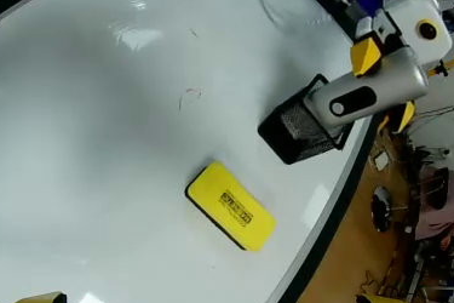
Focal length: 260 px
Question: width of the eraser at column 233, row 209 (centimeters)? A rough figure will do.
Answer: ~6 centimeters.

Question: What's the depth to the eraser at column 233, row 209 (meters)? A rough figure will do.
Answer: ~0.28 meters.

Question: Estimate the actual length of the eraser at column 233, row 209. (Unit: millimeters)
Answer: ~114 millimeters.

